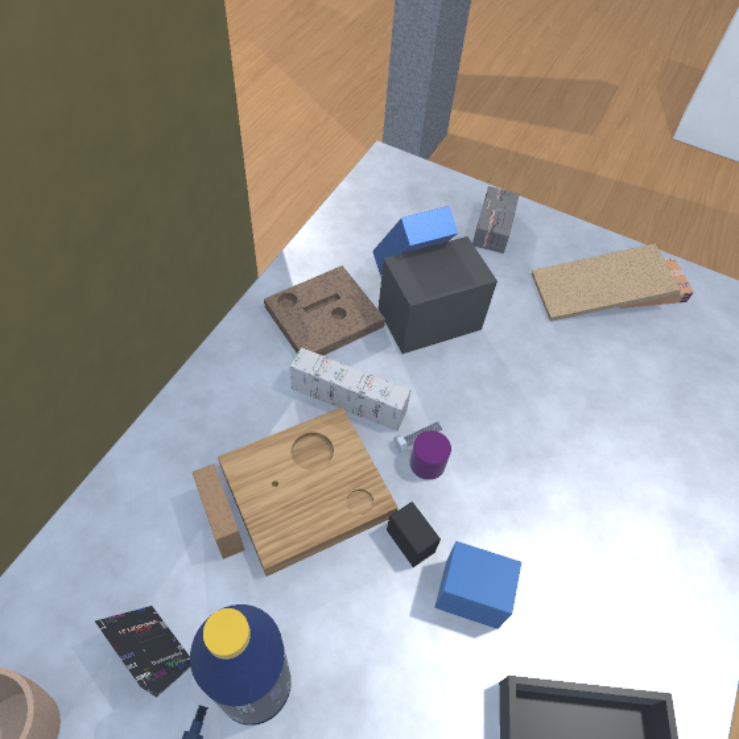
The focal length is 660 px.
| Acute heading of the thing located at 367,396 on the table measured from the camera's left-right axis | 23° |
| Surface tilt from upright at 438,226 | 61° |
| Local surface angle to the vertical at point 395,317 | 0° |
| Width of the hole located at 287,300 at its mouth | 2.5 cm |
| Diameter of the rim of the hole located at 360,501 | 2.9 cm |
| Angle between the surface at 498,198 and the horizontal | 0° |
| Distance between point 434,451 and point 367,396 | 9.9 cm |
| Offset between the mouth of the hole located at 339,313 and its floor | 1.2 cm |
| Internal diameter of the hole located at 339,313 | 2.0 cm |
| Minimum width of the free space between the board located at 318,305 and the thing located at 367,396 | 0.9 cm |
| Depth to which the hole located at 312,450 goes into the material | 0.9 cm |
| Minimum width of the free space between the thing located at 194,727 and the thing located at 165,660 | 3.3 cm |
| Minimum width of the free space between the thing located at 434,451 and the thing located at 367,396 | 3.2 cm |
